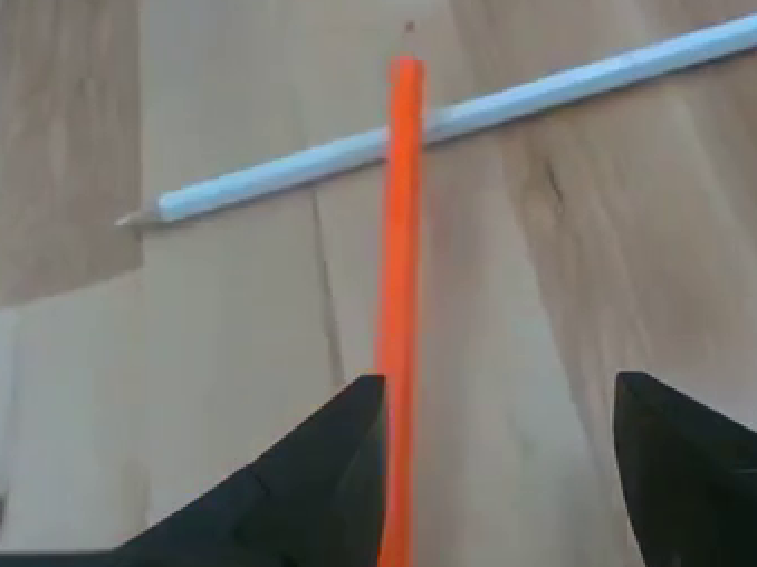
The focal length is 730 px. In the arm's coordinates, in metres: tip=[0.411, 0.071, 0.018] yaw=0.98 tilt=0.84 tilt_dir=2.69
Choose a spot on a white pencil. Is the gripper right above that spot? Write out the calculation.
White pencil: pixel (476, 112)
Going straight down, the gripper lands at: (516, 449)
Offset right in the image ≈ -0.005 m
Offset up in the image ≈ 0.079 m
Image right, in the arm's axes = (cos(yaw), sin(yaw)) = (cos(0.98), sin(0.98)) = (0.557, 0.830)
Image up, in the arm's axes = (-sin(yaw), cos(yaw)) = (-0.830, 0.557)
Move = offset right × image right + offset up × image up = -0.005 × (0.557, 0.830) + 0.079 × (-0.830, 0.557) = (-0.068, 0.040) m
New position = tip + move = (0.411, 0.071) + (-0.068, 0.040) = (0.343, 0.111) m
Distance to move = √((-0.068)² + 0.040²) = 0.079 m
Lined up (within 0.02 m)? 0.079 ≥ 0.02, so no
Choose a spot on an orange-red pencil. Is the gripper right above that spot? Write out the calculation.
Orange-red pencil: pixel (394, 293)
Going straight down, the gripper lands at: (516, 449)
Offset right in the image ≈ -0.024 m
Offset up in the image ≈ 0.032 m
Image right, in the arm's axes = (cos(yaw), sin(yaw)) = (cos(0.98), sin(0.98)) = (0.557, 0.830)
Image up, in the arm's axes = (-sin(yaw), cos(yaw)) = (-0.830, 0.557)
Move = offset right × image right + offset up × image up = -0.024 × (0.557, 0.830) + 0.032 × (-0.830, 0.557) = (-0.040, -0.002) m
New position = tip + move = (0.411, 0.071) + (-0.040, -0.002) = (0.371, 0.069) m
Distance to move = √((-0.040)² + (-0.002)²) = 0.040 m
Lined up (within 0.02 m)? 0.040 ≥ 0.02, so no
